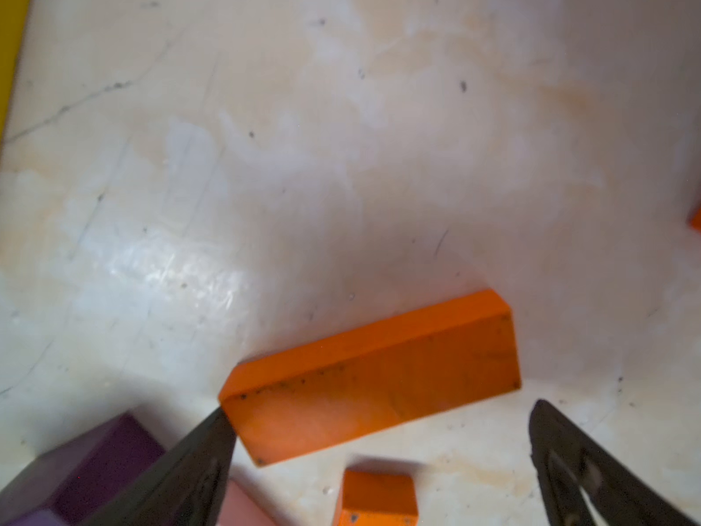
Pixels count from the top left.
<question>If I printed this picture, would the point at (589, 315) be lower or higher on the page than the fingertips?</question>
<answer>higher</answer>
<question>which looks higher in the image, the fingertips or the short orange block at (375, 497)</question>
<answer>the fingertips</answer>
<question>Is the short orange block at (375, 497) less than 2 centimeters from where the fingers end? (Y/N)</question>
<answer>N</answer>
